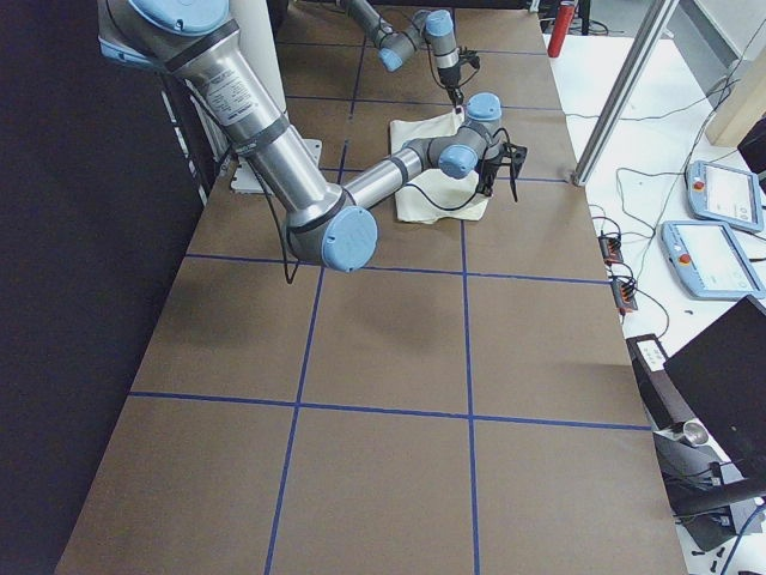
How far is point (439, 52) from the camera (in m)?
1.388
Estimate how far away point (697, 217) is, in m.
1.471
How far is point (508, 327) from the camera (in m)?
1.139
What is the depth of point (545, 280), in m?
1.222
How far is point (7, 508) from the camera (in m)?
0.770
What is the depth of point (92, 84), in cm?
89.0
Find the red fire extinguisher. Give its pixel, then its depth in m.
(563, 19), 1.964 m
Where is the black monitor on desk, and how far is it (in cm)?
(719, 373), 86.8 cm
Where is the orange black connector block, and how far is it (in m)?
(611, 247), 1.375 m
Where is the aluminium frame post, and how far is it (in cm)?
(646, 37), 104.8 cm
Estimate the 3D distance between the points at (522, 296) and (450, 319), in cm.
21.2
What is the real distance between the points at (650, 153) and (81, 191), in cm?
184.4
